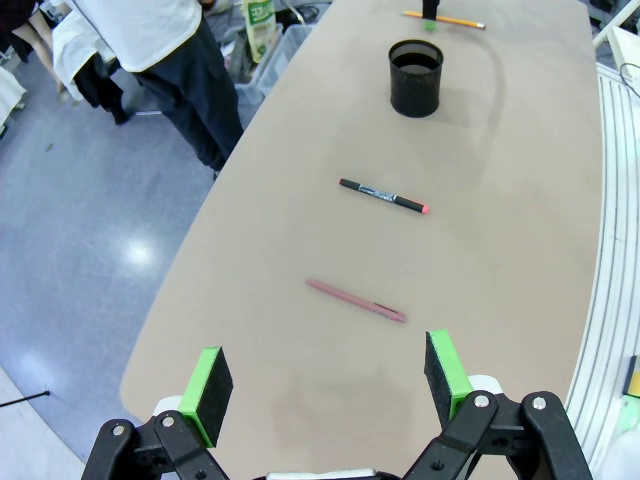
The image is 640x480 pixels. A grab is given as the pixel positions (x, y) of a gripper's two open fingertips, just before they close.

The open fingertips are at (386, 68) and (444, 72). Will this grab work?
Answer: Yes

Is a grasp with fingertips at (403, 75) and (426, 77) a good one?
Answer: No

